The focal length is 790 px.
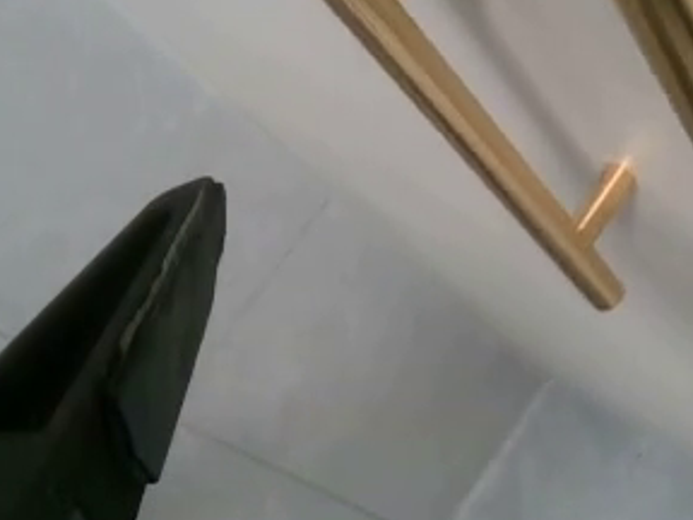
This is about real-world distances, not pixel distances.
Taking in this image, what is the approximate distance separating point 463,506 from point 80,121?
1.826 feet

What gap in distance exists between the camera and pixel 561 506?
2.513ft

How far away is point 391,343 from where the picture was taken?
693 millimetres

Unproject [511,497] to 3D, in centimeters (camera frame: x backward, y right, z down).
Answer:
(-80.7, 17.0, 24.3)

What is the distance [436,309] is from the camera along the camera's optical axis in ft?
2.305

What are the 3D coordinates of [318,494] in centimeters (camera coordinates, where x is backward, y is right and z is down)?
(-72.3, -2.1, 20.7)

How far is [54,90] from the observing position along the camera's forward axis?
0.482 metres

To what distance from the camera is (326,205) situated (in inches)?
23.66

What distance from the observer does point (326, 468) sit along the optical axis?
0.717 meters

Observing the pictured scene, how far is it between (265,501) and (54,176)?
0.337m

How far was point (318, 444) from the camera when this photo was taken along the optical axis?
0.700 meters

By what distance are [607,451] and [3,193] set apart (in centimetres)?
57.1

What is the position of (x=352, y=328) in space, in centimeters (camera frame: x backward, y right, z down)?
(-66.5, 0.8, 5.6)

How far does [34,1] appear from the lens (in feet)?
1.505

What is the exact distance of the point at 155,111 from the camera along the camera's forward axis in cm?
51.4

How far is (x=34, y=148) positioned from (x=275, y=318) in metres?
0.215
